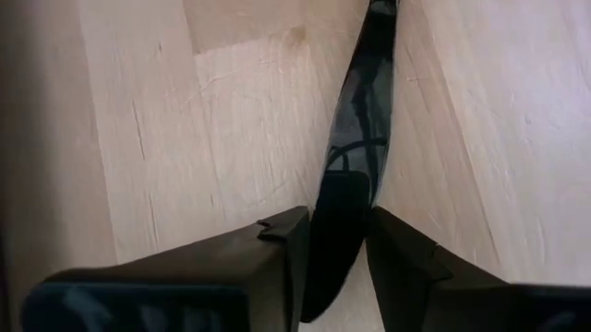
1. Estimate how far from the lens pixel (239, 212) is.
4.2 inches
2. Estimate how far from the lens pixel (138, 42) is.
4.5 inches
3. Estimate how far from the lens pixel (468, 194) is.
3.9 inches
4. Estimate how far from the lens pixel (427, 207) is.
4.0 inches
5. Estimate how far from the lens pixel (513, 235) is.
3.8 inches
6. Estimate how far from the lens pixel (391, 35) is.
3.9 inches
